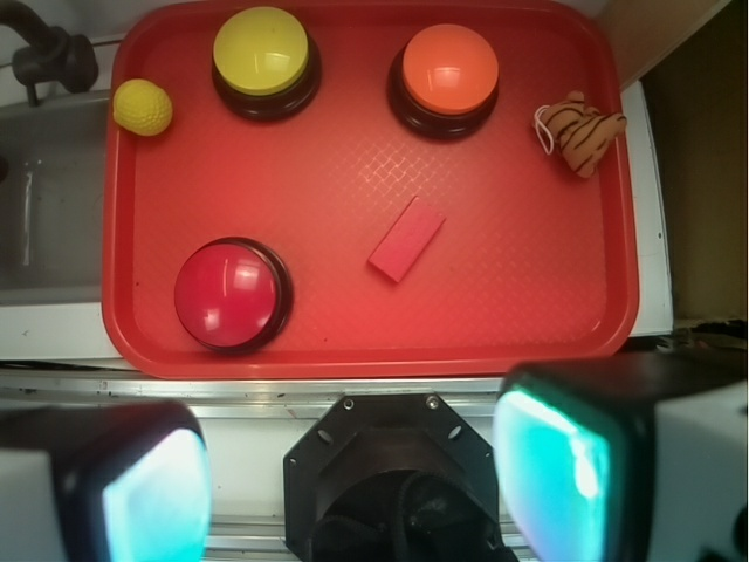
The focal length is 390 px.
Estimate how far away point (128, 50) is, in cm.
29.5
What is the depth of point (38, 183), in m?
0.30
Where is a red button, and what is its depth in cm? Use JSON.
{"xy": [233, 295], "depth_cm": 26.1}
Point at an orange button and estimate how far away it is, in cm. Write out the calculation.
Position in the image: (444, 80)
Endpoints: (402, 69), (497, 69)
Span in the image = 497 - 402 = 95 px
True span ~ 6.9 cm
Distance from the camera = focal length * true span / span in the image = 390 * 6.9 / 95 = 28.3 cm
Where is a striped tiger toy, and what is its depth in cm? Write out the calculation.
Position in the image: (577, 132)
Endpoints: (547, 105), (608, 149)
Span in the image = sqrt((608 - 547)**2 + (149 - 105)**2) = 75 px
True span ~ 5.5 cm
Distance from the camera = focal length * true span / span in the image = 390 * 5.5 / 75 = 28.6 cm
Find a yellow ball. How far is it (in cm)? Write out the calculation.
Position in the image: (142, 105)
Endpoints: (112, 107), (172, 107)
Span in the image = 172 - 112 = 60 px
True span ~ 4.3 cm
Distance from the camera = focal length * true span / span in the image = 390 * 4.3 / 60 = 27.9 cm
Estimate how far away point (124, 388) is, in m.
0.29
